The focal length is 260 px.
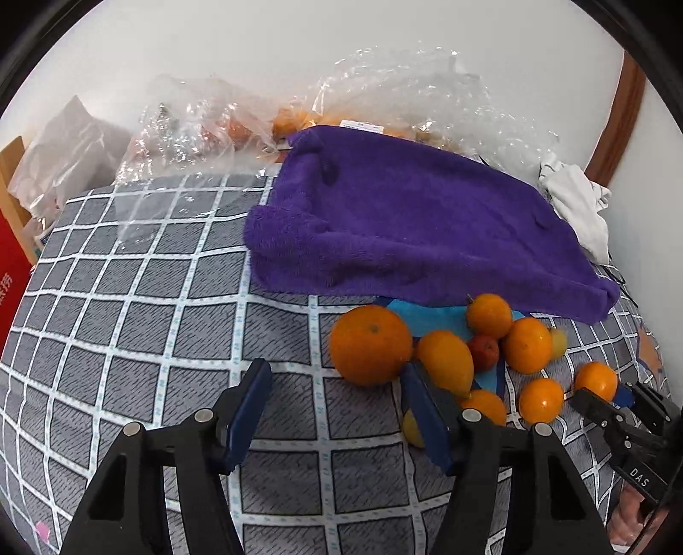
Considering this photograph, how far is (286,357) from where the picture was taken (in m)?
0.130

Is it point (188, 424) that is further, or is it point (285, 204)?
point (285, 204)

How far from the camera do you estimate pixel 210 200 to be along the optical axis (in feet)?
0.643

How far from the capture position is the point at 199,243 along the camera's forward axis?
0.169 m

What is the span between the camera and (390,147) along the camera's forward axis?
0.266 meters

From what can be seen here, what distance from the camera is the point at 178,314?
13.5cm

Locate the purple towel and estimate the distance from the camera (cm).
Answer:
(418,231), 20.8 cm

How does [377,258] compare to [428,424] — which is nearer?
[428,424]

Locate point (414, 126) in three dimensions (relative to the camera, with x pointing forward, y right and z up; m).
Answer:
(0.323, 0.117, 0.256)

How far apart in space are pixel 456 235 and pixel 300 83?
0.305m

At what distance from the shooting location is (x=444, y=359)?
118mm

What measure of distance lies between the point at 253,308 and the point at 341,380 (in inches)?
2.44

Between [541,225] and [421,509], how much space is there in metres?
0.360

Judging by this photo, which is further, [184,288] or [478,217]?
[478,217]

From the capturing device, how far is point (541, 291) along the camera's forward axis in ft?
0.540

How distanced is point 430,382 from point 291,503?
81mm

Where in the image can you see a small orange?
(596,380)

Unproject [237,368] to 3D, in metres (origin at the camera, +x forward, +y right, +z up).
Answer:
(0.121, -0.049, -0.036)

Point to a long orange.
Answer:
(446, 361)

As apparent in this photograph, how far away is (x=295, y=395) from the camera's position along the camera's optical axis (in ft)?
0.390
